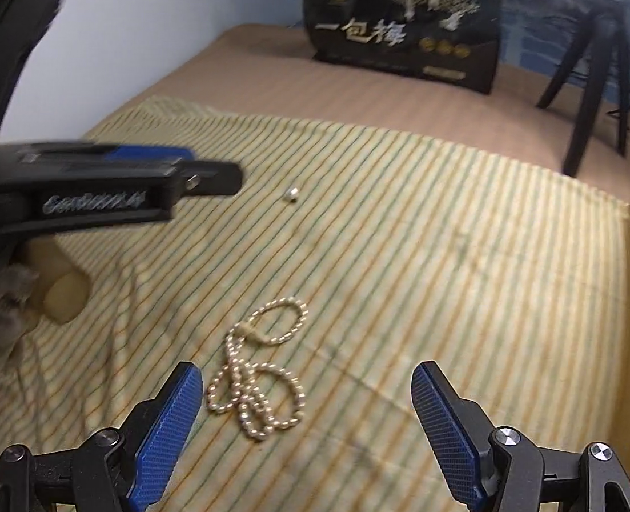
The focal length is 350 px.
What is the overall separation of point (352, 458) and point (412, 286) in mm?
96

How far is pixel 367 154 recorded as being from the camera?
265 mm

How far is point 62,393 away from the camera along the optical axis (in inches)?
6.60

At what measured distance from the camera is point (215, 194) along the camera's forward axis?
0.567 feet

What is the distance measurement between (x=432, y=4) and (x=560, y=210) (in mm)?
254

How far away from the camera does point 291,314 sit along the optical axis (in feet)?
0.613

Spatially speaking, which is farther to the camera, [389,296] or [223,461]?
[389,296]

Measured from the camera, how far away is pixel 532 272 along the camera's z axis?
184 millimetres

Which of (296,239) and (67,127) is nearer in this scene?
(296,239)

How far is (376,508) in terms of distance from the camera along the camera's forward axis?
4.73 inches

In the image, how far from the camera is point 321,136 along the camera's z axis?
0.287m

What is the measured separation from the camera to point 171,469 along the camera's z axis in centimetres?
7.4

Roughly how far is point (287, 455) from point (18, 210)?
0.470 feet

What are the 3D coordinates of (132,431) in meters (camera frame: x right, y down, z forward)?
(-0.045, 0.043, 0.071)

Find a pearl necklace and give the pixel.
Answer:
(257,374)

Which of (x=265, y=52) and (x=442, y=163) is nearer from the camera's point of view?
(x=442, y=163)

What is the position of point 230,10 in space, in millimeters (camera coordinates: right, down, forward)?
(-147, -443, 507)

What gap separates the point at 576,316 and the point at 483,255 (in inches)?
2.74
